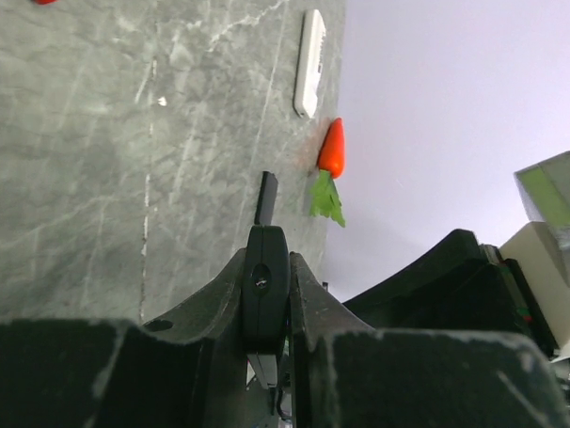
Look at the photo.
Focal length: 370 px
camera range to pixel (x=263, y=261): 10.7 centimetres
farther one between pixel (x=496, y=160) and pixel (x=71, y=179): pixel (x=496, y=160)
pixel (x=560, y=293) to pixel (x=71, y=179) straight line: 22.3 centimetres
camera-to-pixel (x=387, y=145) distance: 76.7 centimetres
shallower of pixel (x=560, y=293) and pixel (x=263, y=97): pixel (x=560, y=293)
